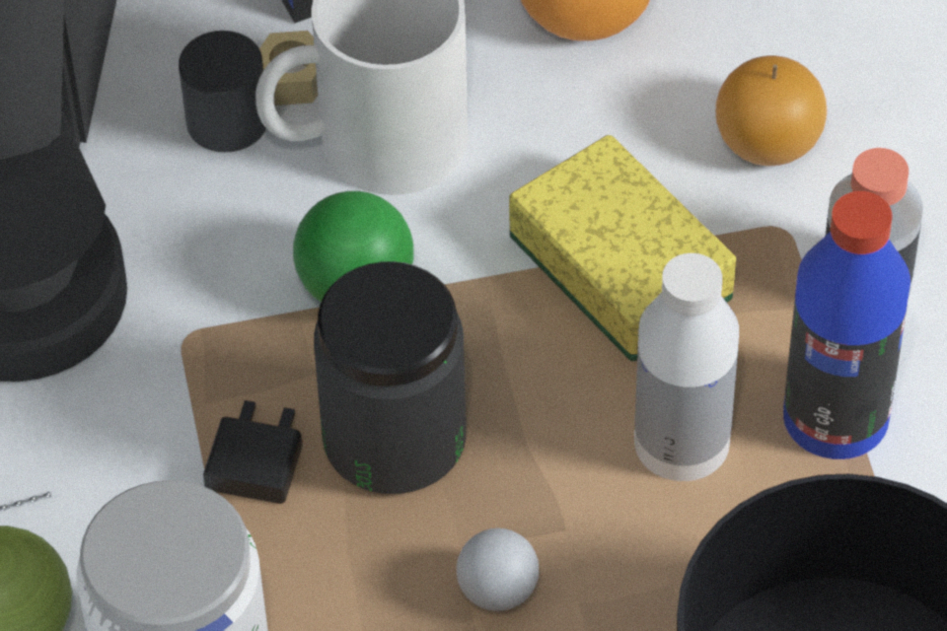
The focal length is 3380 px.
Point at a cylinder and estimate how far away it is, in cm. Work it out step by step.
Pixel: (221, 90)
Endpoints: (219, 30), (224, 151)
Span in pixels = √((224 - 219)² + (151 - 30)²) = 121 px
Actual span ≈ 7.0 cm
Depth = focal length · actual span / span in pixels = 3380 · 7.0 / 121 = 195.5 cm
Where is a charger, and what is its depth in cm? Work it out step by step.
Pixel: (254, 456)
Endpoints: (213, 442), (298, 458)
Span in pixels = √((298 - 213)² + (458 - 442)²) = 86 px
Actual span ≈ 4.7 cm
Depth = focal length · actual span / span in pixels = 3380 · 4.7 / 86 = 184.7 cm
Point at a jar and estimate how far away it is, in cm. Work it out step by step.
Pixel: (391, 378)
Endpoints: (317, 380), (464, 375)
Span in pixels = √((464 - 317)² + (380 - 375)²) = 147 px
Actual span ≈ 7.6 cm
Depth = focal length · actual span / span in pixels = 3380 · 7.6 / 147 = 174.7 cm
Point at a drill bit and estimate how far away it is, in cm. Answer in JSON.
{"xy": [23, 502], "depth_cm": 180.2}
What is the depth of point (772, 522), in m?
1.711
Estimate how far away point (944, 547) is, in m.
1.706
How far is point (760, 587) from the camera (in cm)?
175.6
